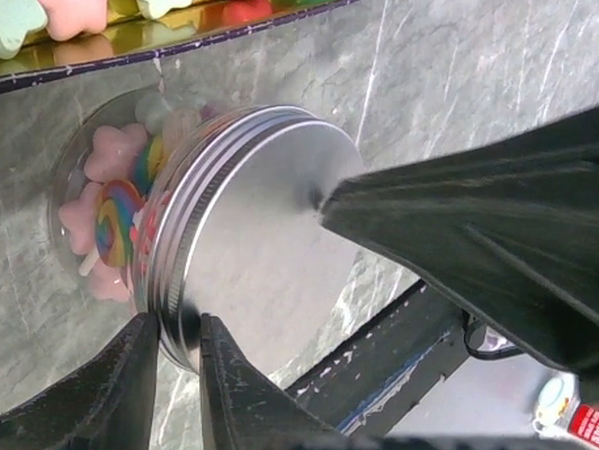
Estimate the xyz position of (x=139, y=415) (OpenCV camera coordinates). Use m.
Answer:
(-0.029, 0.035, 0.100)

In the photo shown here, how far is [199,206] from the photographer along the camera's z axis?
0.136m

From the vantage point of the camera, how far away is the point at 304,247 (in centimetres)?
17.2

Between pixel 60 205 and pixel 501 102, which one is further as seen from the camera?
pixel 501 102

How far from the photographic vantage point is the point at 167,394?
0.811 ft

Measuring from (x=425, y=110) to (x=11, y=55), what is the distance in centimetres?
24.7

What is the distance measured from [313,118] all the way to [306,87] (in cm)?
10.1

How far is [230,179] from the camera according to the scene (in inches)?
5.44

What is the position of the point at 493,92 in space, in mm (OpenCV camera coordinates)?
(121, -84, 394)

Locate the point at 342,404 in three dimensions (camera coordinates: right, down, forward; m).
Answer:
(0.027, 0.118, 0.375)

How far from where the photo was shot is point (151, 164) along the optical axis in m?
0.157

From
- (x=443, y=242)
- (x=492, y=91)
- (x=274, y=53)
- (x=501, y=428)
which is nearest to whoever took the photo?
(x=443, y=242)

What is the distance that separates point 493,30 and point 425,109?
0.074m

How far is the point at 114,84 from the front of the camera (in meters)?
0.182

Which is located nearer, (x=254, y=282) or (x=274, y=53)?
(x=254, y=282)

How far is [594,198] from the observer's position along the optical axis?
13.1cm

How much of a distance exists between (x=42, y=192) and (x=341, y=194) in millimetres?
94

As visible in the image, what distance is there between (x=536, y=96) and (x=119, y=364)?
0.421 metres

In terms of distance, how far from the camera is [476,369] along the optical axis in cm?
56.0

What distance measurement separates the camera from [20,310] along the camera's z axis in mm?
178

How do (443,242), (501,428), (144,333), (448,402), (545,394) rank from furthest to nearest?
(545,394)
(501,428)
(448,402)
(443,242)
(144,333)

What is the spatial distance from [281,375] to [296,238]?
16.7 centimetres

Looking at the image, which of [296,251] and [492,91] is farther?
[492,91]
